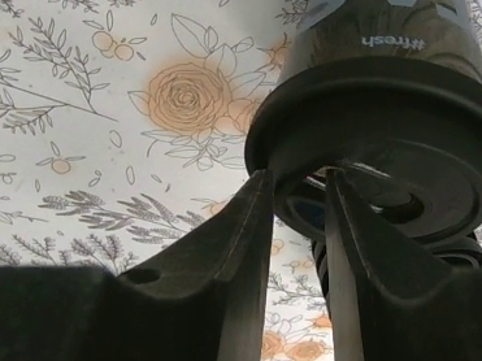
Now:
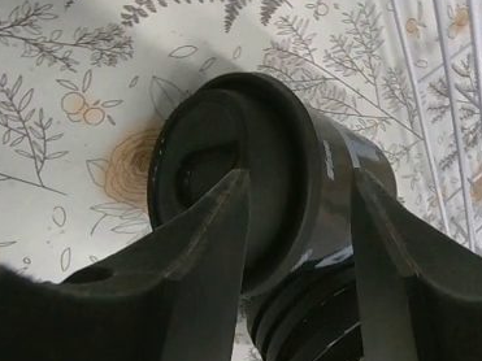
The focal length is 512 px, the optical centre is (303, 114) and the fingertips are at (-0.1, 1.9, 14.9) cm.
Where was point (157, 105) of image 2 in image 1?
[183, 41]
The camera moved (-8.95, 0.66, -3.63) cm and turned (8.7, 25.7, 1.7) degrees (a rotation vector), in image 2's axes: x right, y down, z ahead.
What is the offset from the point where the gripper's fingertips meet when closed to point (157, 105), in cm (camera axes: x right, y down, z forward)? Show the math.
Same point in image 1: (183, 41)
Lens distortion: small
Corrected for the turn = (183, 41) rotated by (-8.7, -25.7, -1.7) degrees = (-109, 121)
Disparity in x = -109 - 157 = -266 px
Pixels from centre = -109 - 303 = -412 px
Depth = (focal length * move right - pixels from centre * move ahead) / disparity = (512 * (-8.95) - (-412) * (-3.63)) / (-266) = (-4582.4 - 1495.56) / (-266) = -6077.96 / (-266) = 22.8 cm
Right of the camera = (x - centre x) * depth / focal length = (157 - 303) * 22.8 / 512 = -6.5 cm
Down from the camera = (y - centre y) * depth / focal length = (105 - 114) * 22.8 / 512 = -0.4 cm
From the fingertips = (right, down, depth) - fingertips = (-6.5, -0.4, 22.8) - (-0.1, 1.9, 14.9) = (-6.4, -2.3, 7.9) cm
Is that point where the fingertips would close? no
